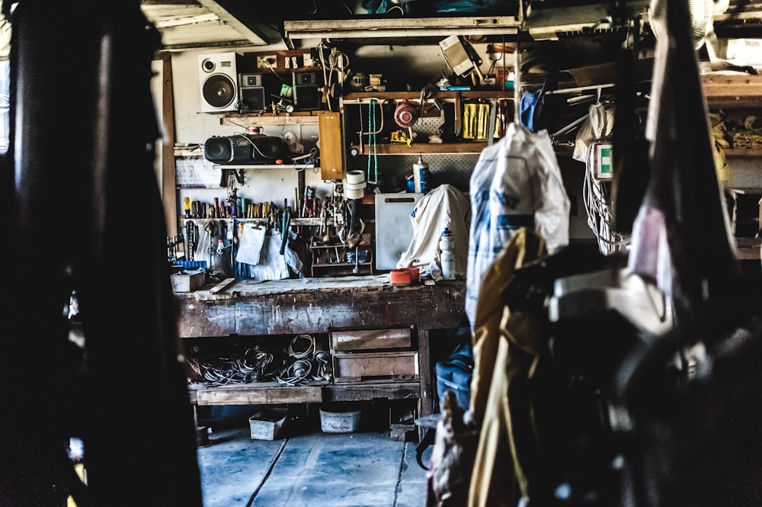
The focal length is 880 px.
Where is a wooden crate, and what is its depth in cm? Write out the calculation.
Location: (375, 366)
Opposite edges: (333, 367), (417, 365)
Size in pixels = sqrt((417 - 333)**2 + (367 - 365)**2) = 84 px
Real size ~ 47.0 cm
Depth = focal length * real size / size in pixels = 880 * 47.0 / 84 = 492.4 cm
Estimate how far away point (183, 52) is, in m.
5.624
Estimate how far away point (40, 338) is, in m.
2.431
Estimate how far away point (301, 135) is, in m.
5.666
